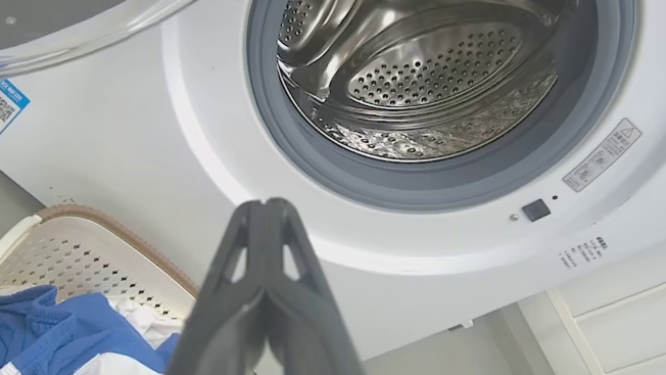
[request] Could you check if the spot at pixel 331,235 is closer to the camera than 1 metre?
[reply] Yep.
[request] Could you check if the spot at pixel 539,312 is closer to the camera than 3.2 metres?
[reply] Yep.
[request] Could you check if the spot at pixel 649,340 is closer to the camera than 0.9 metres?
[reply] Nope.
